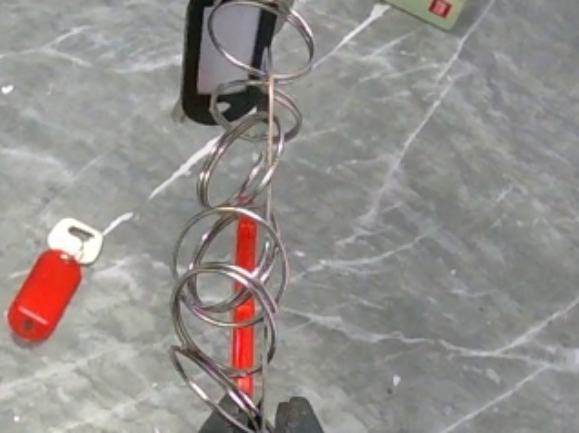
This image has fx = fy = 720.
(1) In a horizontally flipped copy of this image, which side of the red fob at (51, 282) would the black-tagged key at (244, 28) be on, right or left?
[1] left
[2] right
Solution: 1
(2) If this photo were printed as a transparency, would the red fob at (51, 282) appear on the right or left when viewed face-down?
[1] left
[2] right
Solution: 2
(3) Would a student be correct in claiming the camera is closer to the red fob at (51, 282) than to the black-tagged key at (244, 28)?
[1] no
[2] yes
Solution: 1
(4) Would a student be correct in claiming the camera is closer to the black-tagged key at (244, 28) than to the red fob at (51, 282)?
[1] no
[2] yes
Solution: 2
